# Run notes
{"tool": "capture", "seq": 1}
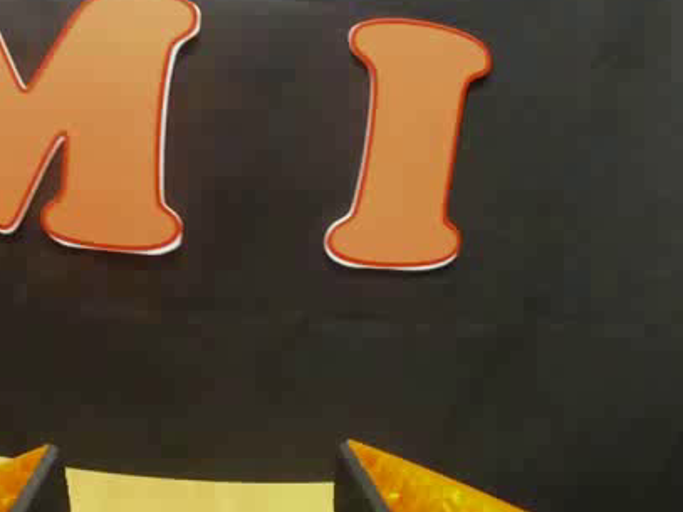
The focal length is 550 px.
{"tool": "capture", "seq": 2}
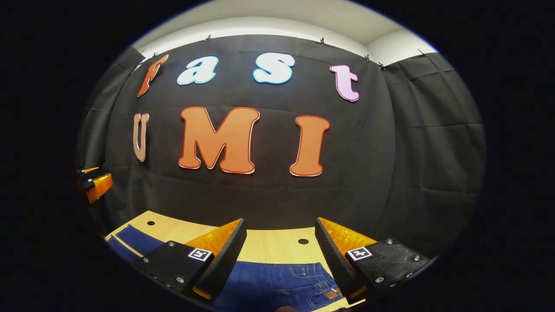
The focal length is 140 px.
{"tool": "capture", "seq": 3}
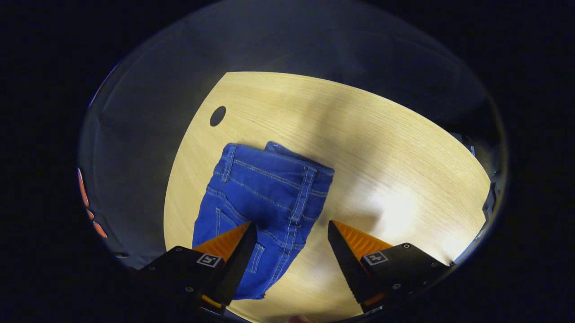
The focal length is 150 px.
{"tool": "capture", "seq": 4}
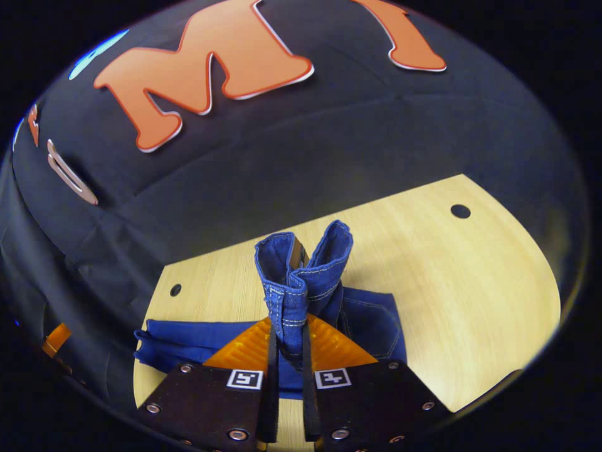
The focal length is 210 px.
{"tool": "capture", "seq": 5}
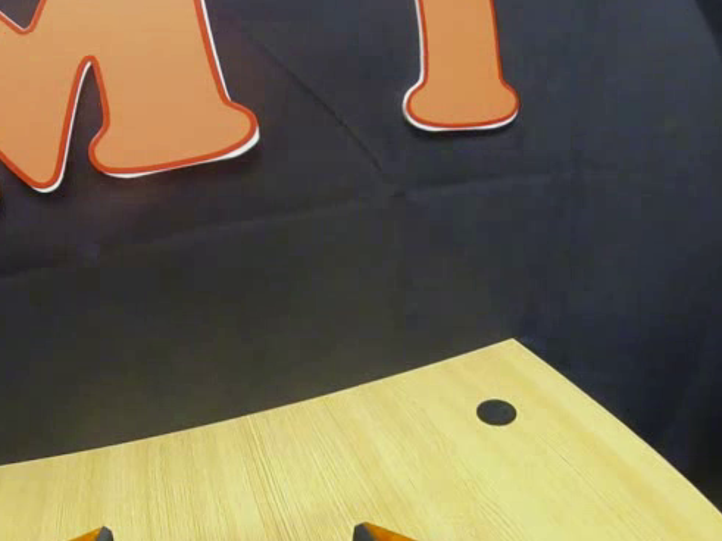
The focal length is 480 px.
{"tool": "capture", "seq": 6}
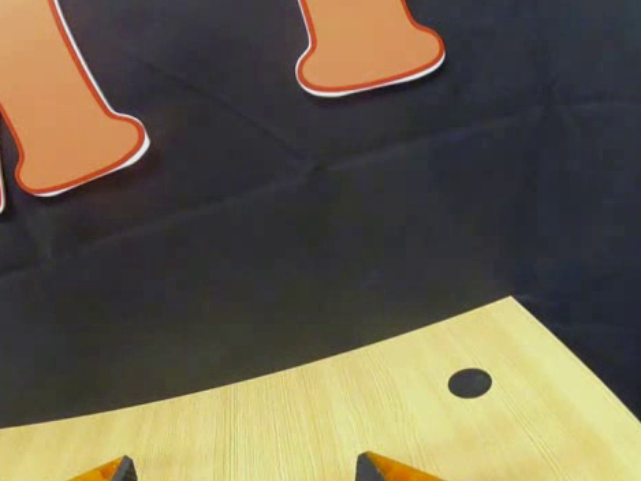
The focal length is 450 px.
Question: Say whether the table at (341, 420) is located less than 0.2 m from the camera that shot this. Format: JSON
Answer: {"estimate": false}

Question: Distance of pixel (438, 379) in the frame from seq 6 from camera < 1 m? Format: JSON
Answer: {"estimate": true}

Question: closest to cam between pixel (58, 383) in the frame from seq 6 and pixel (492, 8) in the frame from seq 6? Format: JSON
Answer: {"estimate": "pixel (492, 8) in the frame from seq 6"}

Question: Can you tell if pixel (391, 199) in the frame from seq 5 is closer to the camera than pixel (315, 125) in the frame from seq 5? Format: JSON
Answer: {"estimate": false}

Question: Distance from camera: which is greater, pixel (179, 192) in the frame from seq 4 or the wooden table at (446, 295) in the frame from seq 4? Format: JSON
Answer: {"estimate": "pixel (179, 192) in the frame from seq 4"}

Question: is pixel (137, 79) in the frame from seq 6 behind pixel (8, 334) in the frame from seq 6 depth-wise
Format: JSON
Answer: {"estimate": false}

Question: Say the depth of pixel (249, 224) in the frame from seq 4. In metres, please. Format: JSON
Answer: {"estimate_m": 0.529}

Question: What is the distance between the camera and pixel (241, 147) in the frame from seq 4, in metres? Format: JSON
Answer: {"estimate_m": 0.342}

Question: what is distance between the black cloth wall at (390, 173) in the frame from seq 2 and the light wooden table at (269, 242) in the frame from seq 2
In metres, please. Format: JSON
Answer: {"estimate_m": 0.750}

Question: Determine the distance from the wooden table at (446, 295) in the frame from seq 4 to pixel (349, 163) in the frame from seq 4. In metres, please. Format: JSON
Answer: {"estimate_m": 0.362}

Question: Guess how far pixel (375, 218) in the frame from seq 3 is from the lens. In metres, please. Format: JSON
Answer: {"estimate_m": 0.134}

